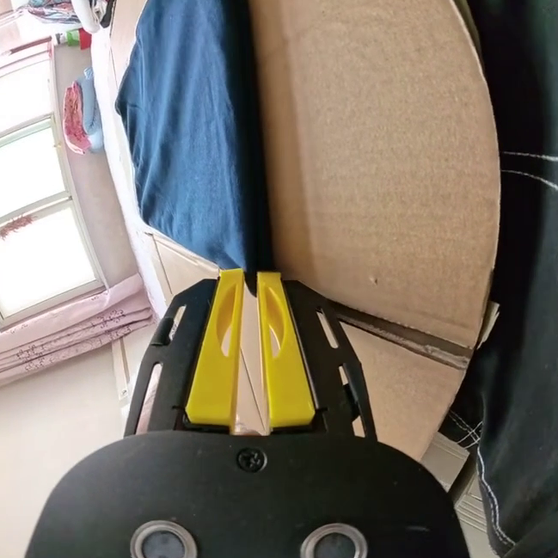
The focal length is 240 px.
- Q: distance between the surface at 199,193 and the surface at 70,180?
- Approx. 2861 mm
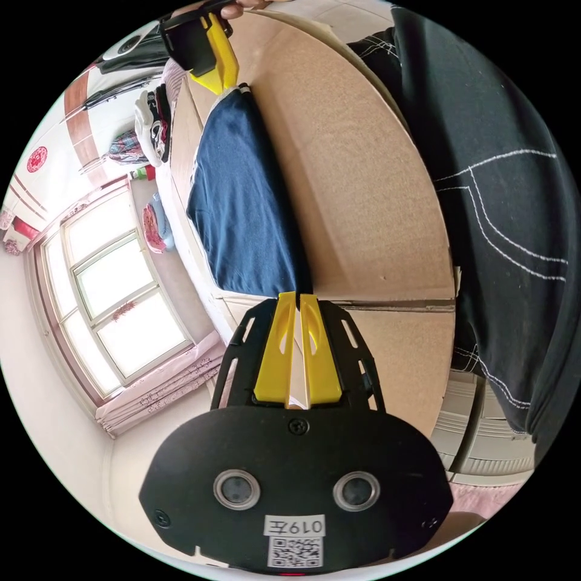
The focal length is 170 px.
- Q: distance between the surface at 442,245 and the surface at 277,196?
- Approx. 198 mm
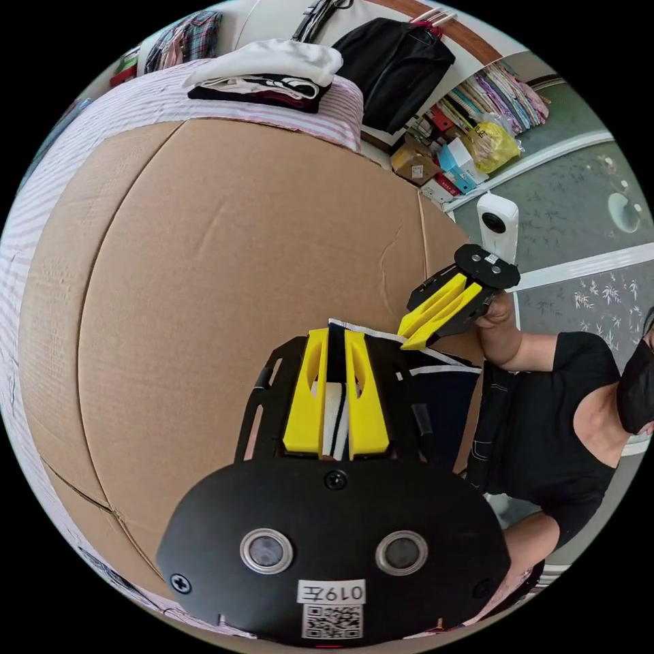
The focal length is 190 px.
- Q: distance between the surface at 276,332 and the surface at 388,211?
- Approx. 335 mm
